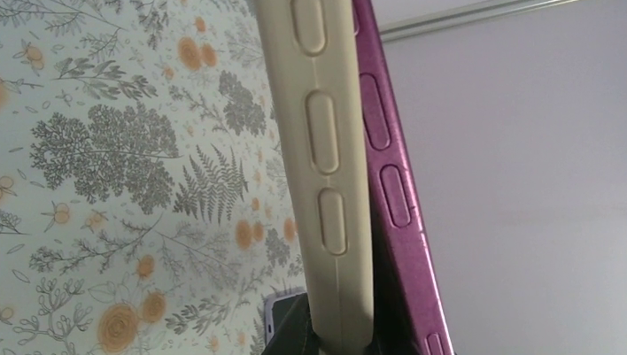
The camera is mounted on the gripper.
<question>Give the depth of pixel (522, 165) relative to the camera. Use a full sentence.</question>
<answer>Pixel (522, 165) has a depth from the camera of 71.9 cm.</answer>
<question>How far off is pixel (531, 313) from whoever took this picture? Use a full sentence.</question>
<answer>Looking through the camera, pixel (531, 313) is about 71.0 cm away.</answer>
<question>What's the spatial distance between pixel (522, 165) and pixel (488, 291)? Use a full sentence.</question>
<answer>Between pixel (522, 165) and pixel (488, 291), the distance is 25.6 cm.</answer>
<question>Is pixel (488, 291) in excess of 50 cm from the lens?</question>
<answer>Yes</answer>
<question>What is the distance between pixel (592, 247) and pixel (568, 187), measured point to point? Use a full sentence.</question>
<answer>The distance separating pixel (592, 247) and pixel (568, 187) is roughly 11.8 cm.</answer>
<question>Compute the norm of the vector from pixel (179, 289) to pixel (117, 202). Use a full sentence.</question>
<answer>Taking depth into account, pixel (179, 289) and pixel (117, 202) are 11.4 cm apart.</answer>
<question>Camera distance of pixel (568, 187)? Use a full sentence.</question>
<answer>Relative to the camera, pixel (568, 187) sits at a depth of 69.0 cm.</answer>
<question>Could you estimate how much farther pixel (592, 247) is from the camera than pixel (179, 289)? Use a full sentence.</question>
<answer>Compared with pixel (179, 289), pixel (592, 247) is farther from the lens by 27.5 cm.</answer>
